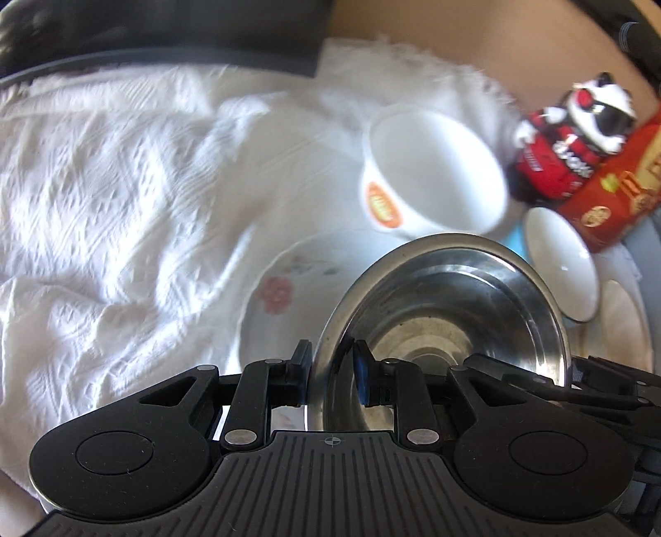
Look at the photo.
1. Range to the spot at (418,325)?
approx. 18.6 cm
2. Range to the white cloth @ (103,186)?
approx. 21.0 cm
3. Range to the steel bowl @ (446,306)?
approx. 18.3 cm
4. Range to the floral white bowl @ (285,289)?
approx. 22.6 cm
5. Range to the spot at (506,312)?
approx. 17.2 cm
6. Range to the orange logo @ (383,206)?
approx. 25.4 cm
